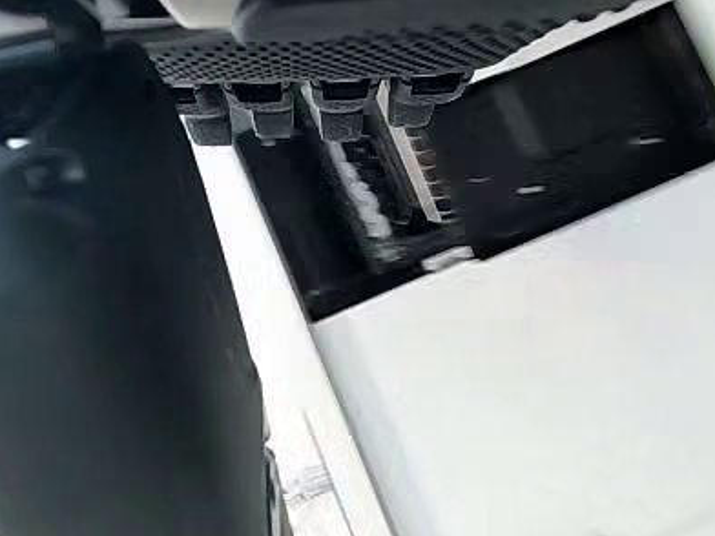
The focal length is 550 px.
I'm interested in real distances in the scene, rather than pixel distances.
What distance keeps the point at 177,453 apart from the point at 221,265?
24 mm

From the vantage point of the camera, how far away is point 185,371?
0.062 metres

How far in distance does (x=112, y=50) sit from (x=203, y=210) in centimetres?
2.2

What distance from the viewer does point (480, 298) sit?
742 millimetres

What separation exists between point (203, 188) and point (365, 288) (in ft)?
2.141

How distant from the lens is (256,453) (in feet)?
0.258

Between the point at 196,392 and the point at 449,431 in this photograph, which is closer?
the point at 196,392

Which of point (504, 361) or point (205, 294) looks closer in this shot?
point (205, 294)

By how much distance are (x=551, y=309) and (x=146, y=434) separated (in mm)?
749

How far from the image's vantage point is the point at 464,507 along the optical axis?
2.283 ft

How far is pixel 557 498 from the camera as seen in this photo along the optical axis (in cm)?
71.5

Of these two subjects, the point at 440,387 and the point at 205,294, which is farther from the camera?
the point at 440,387

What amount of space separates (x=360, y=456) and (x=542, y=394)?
24.6 cm

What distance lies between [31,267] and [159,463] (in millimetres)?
28

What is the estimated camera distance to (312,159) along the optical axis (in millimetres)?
725

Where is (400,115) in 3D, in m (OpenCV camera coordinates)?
(0.011, -0.037, 0.134)

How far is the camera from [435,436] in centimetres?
70.4

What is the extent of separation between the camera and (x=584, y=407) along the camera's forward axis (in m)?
0.739

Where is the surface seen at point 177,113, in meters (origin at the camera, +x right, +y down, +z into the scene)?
(-0.022, -0.019, 0.066)

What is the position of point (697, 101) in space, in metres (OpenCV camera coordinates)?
(0.499, -0.248, 0.851)

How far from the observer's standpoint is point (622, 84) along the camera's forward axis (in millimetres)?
832
